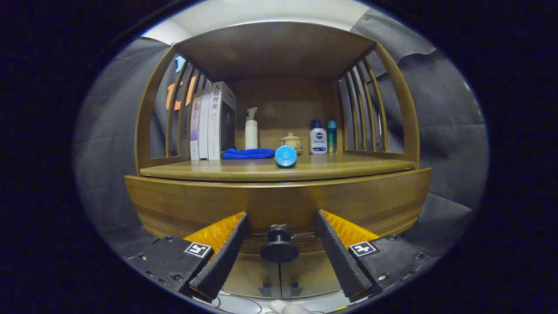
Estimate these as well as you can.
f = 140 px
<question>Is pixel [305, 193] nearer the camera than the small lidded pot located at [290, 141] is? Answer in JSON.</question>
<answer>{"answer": true}</answer>
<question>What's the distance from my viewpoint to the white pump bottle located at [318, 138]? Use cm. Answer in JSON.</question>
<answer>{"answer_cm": 47.4}</answer>
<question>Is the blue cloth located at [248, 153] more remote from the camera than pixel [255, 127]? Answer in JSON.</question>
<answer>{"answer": false}</answer>
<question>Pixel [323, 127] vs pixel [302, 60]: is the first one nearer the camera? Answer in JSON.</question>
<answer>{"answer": false}</answer>
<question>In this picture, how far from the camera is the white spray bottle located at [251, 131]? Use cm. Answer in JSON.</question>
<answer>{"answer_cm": 45.5}</answer>
